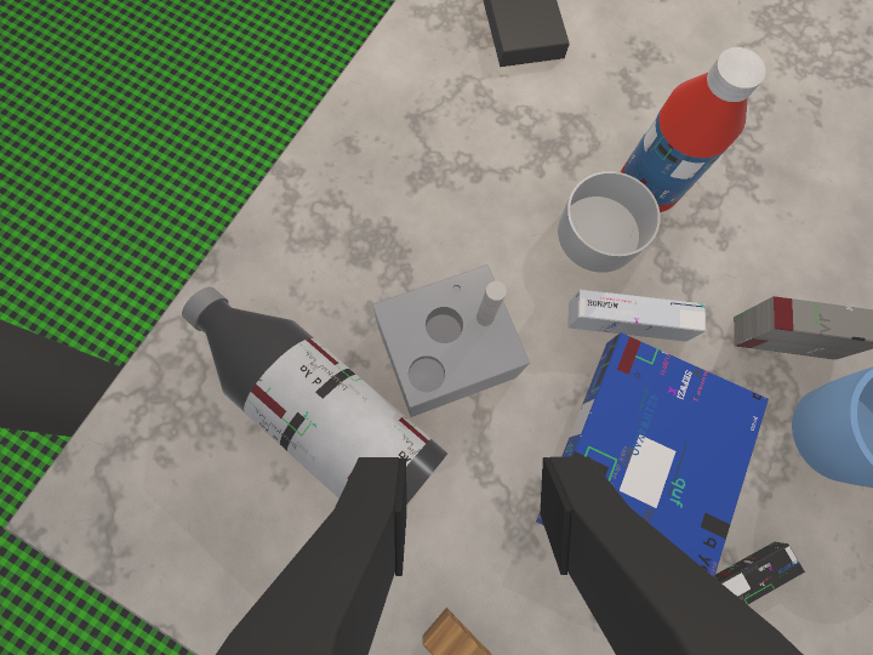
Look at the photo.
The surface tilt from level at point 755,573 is 1°.
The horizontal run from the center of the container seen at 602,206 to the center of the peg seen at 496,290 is 13.7 centimeters.
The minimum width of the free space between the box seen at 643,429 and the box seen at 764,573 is 0.6 centimeters.
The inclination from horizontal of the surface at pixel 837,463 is 85°.
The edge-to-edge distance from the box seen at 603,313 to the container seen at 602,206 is 2.7 centimeters.
